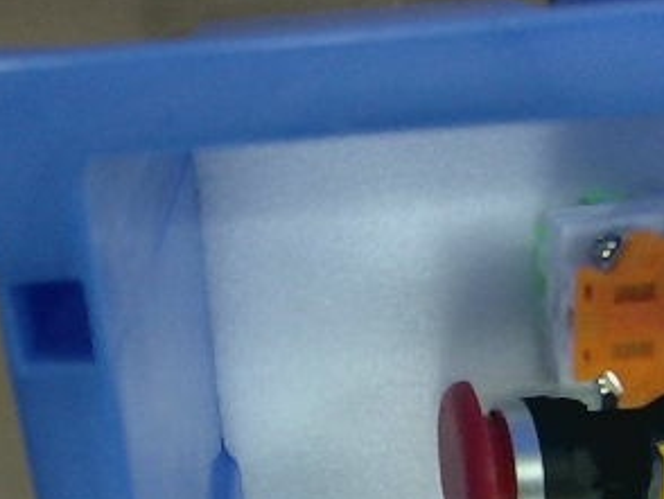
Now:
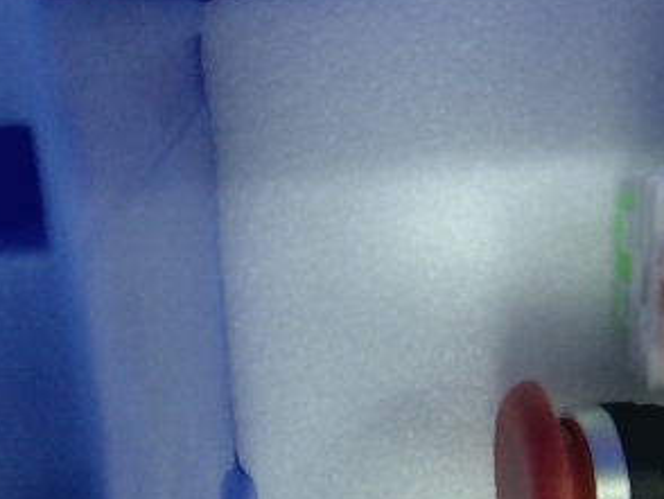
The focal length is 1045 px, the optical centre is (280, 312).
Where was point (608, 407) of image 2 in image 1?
[528, 401]
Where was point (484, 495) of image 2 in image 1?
[431, 470]
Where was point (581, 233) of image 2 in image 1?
[508, 255]
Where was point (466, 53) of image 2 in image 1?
hidden
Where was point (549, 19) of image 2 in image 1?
hidden
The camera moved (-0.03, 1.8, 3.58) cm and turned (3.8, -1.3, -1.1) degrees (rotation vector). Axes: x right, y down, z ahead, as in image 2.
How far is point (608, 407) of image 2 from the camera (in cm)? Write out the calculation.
Match in image 1: (528, 401)
Lens distortion: small
Corrected for the turn = (528, 401) rotated by (-3.8, 1.3, 1.1) degrees = (553, 477)
Parallax in y = 477 - 407 = 70 px
Pixels from centre = 477 - 312 = 165 px
Depth = (focal length × move down - pixels from centre × move ahead) / parallax = (1045 × 1.8 - 165 × 3.58) / 70 = (1881 - 590.7) / 70 = 1290.3 / 70 = 18.4 cm
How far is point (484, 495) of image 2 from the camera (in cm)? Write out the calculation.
Match in image 1: (431, 470)
Lens distortion: small
Corrected for the turn = (431, 470) rotated by (-3.8, 1.3, 1.1) degrees = (454, 546)
Parallax in y = 546 - 495 = 51 px
Pixels from centre = 546 - 312 = 234 px
Depth = (focal length × move down - pixels from centre × move ahead) / parallax = (1045 × 1.8 - 234 × 3.58) / 51 = (1881 - 837.72) / 51 = 1043.28 / 51 = 20.5 cm
